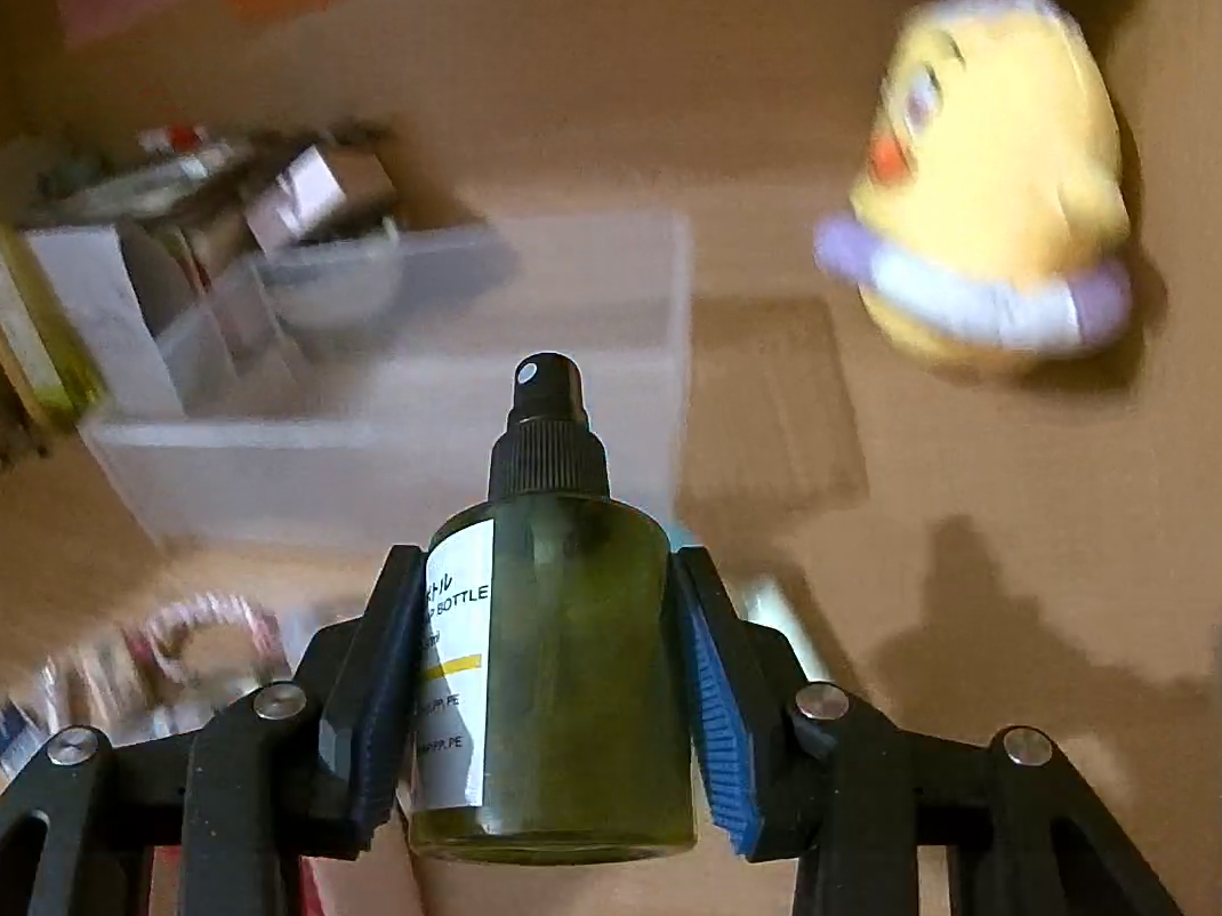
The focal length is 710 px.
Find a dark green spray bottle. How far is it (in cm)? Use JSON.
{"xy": [557, 666], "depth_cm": 8.6}
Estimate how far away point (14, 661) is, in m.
0.258
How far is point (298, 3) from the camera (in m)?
0.395
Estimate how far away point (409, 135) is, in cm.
43.9
